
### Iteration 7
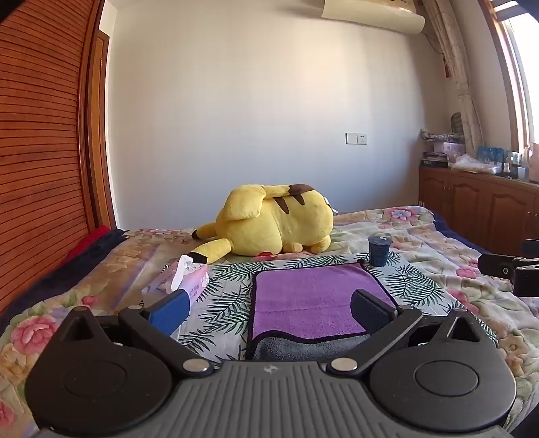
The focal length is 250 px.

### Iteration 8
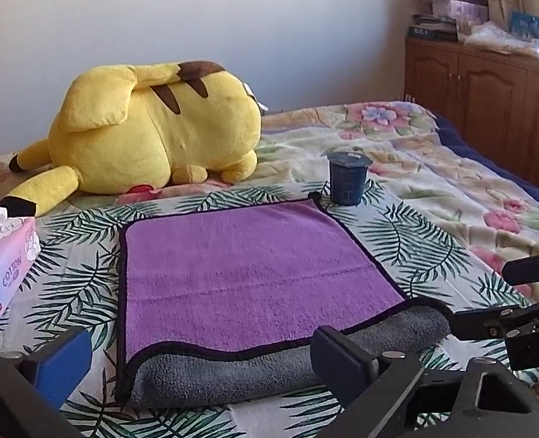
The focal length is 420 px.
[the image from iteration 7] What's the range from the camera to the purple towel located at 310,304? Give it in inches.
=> 18.8
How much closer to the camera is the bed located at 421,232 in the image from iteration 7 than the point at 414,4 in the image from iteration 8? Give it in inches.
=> 35.4
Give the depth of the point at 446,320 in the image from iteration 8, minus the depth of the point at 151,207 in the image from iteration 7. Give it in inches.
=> -56.4
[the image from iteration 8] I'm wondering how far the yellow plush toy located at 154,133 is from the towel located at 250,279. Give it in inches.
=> 14.5
